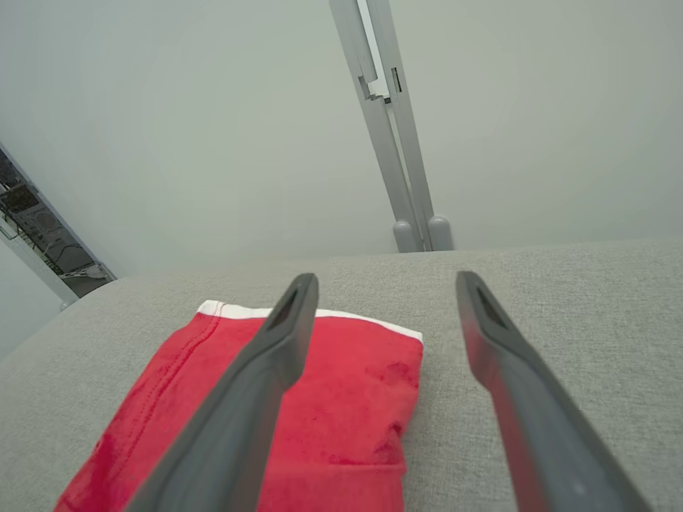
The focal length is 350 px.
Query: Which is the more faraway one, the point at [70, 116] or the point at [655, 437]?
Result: The point at [70, 116].
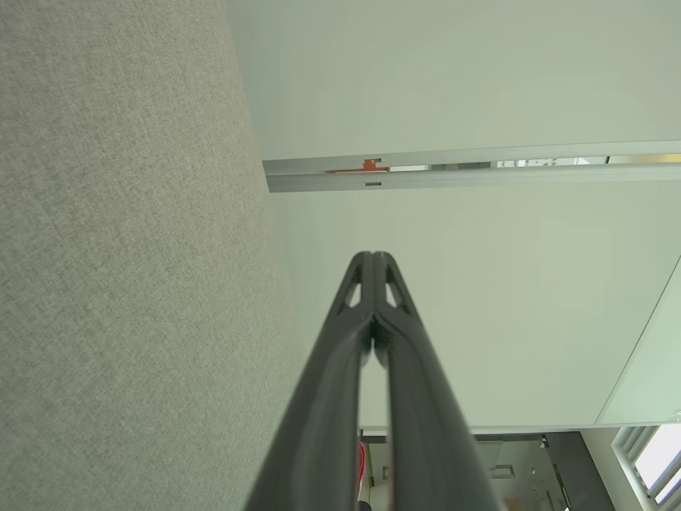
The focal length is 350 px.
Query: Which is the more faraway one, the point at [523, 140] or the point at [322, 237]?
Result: The point at [322, 237].
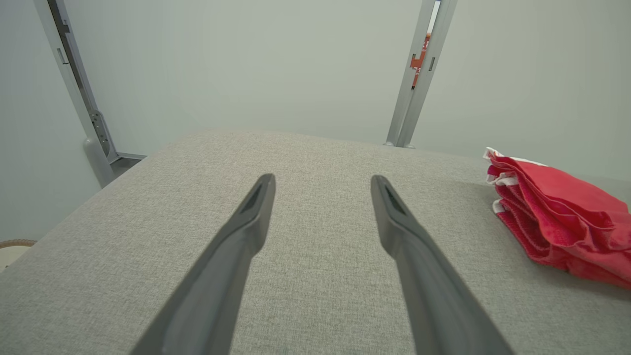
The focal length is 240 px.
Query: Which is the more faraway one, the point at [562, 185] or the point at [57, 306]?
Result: The point at [562, 185].
